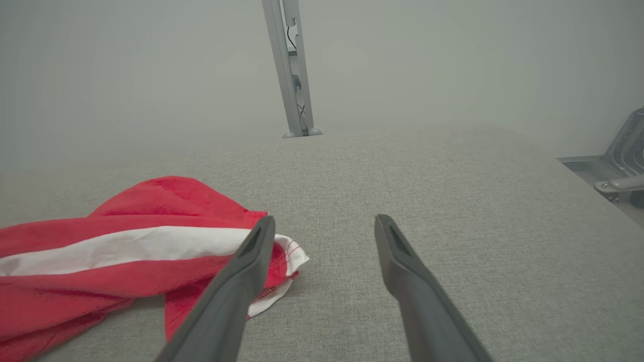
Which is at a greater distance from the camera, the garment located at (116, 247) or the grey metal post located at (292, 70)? The grey metal post.
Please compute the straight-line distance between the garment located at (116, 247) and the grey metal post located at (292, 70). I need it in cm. About 57.0 cm.
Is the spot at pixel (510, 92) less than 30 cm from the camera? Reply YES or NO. NO.
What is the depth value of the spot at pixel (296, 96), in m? About 0.653 m.
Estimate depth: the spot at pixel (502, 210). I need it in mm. About 244 mm.
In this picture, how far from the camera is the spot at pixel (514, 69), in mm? About 599 mm.
